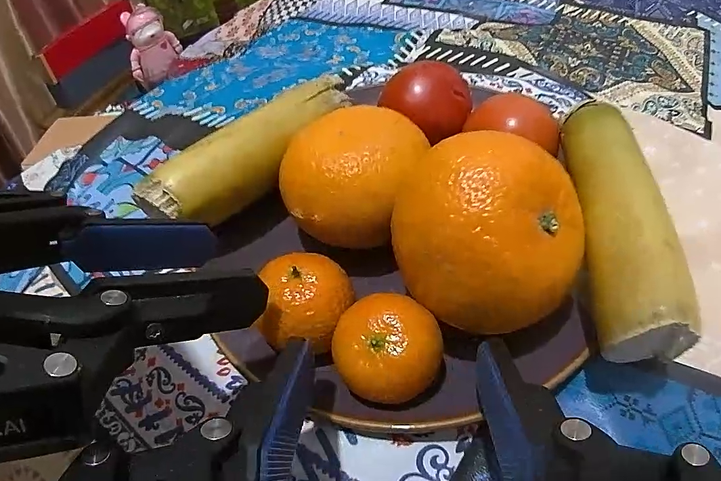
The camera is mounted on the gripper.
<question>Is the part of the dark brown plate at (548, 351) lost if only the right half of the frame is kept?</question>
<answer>no</answer>
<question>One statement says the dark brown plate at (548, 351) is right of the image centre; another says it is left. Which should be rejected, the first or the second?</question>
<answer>the second</answer>
